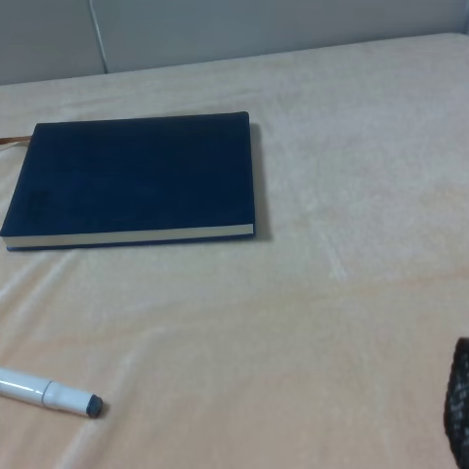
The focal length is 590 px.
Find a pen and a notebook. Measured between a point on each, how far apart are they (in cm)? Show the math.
Pen: pixel (39, 391), depth: about 39.2 cm
Notebook: pixel (159, 180), depth: about 52.1 cm
Gap across the image: about 16.6 cm
Depth gap = 52.1 - 39.2 = 12.9 cm
Straight-line distance = sqrt(gap across the image^2 + depth gap^2) = sqrt(16.6^2 + 12.9^2) = 21.0 cm
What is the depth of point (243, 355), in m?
0.412
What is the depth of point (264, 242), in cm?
48.3
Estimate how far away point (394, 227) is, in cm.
48.3
